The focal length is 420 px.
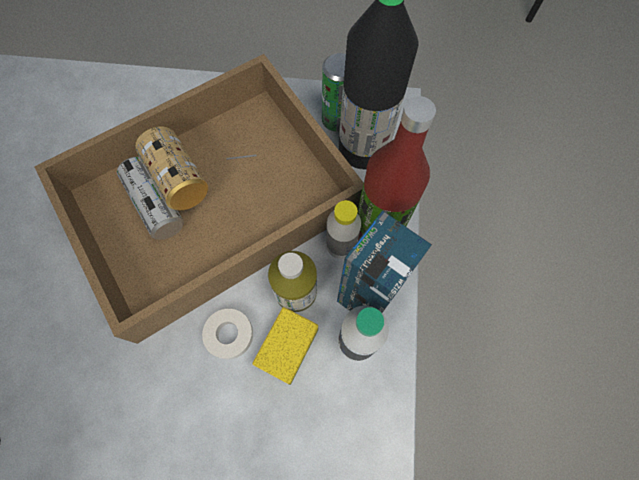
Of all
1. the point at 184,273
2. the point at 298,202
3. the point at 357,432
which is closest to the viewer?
the point at 357,432

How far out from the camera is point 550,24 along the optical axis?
1761 millimetres

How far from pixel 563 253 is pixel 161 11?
1.82 meters

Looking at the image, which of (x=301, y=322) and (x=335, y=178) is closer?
(x=301, y=322)

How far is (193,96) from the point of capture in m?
0.69

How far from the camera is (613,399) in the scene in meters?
1.24

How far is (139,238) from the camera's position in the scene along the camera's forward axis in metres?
0.67

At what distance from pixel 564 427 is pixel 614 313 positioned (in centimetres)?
40.0

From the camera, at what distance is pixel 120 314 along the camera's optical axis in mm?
579

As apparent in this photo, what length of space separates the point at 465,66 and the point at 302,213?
52.29 inches

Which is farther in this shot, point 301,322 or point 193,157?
point 193,157

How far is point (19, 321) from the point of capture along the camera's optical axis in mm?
629

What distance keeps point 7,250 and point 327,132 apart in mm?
553

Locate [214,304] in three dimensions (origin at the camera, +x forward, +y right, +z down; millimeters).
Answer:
(639, -158, 97)

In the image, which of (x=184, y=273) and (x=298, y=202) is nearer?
(x=184, y=273)

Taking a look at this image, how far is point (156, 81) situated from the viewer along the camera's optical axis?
78.8cm

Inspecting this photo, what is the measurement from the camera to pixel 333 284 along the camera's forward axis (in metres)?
0.65

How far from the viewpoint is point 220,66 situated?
167.8 cm

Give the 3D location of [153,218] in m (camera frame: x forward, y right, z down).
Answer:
(0.629, -0.246, -0.031)

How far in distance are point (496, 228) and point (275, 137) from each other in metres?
0.98

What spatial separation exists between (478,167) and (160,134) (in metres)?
1.20

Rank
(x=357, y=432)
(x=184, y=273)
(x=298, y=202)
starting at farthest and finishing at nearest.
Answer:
(x=298, y=202)
(x=184, y=273)
(x=357, y=432)

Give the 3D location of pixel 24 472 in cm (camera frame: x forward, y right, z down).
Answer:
(55.9, -38.9, 30.6)
